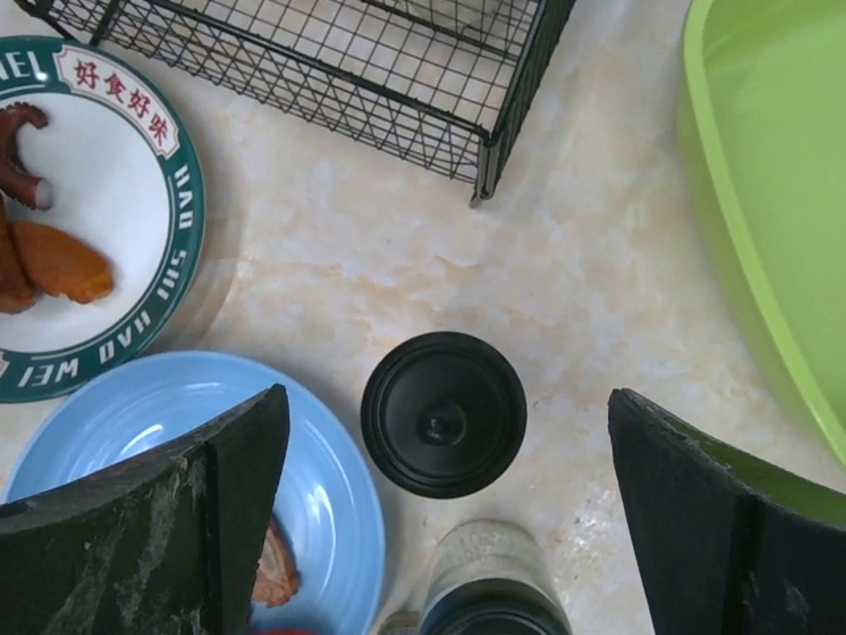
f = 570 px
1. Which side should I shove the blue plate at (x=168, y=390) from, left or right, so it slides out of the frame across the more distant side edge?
left
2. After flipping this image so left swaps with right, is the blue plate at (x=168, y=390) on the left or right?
right
